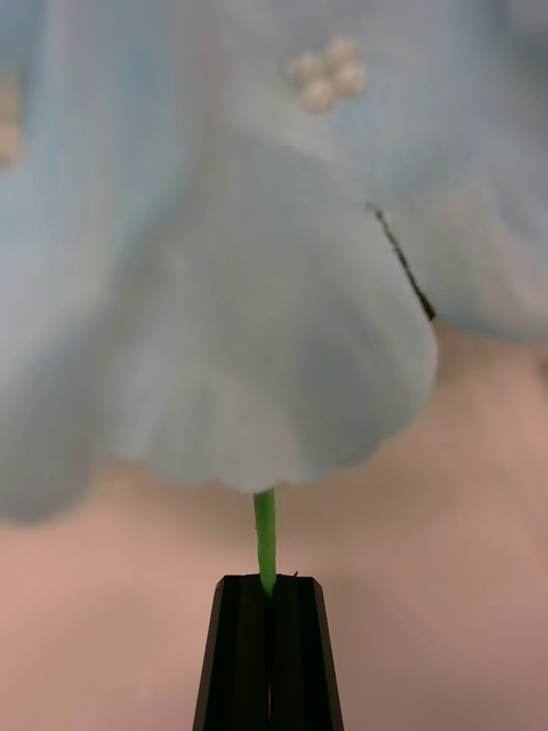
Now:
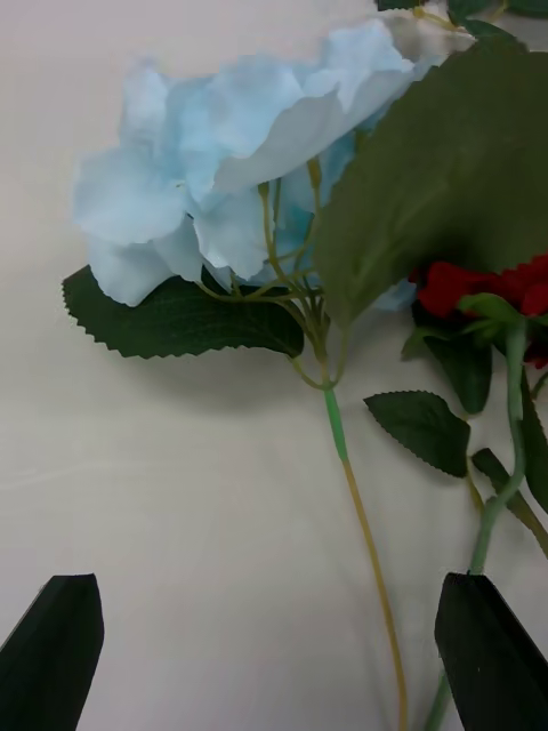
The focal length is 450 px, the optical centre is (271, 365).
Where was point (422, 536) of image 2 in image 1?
out of view
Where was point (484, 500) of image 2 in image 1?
out of view
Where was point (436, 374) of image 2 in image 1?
out of view
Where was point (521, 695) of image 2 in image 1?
on the gripper
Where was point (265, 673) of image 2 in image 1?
out of view
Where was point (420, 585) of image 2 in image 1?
out of view
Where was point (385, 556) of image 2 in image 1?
out of view
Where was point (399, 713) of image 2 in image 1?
out of view
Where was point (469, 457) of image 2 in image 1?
out of view
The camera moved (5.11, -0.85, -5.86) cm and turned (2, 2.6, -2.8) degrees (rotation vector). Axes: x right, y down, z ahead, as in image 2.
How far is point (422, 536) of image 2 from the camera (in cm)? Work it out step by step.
Match in image 1: out of view, so can't triangulate
Depth by eye ≈ 20.9 cm
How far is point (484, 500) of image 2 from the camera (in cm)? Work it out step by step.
Match in image 1: out of view, so can't triangulate
Depth by eye ≈ 21.3 cm
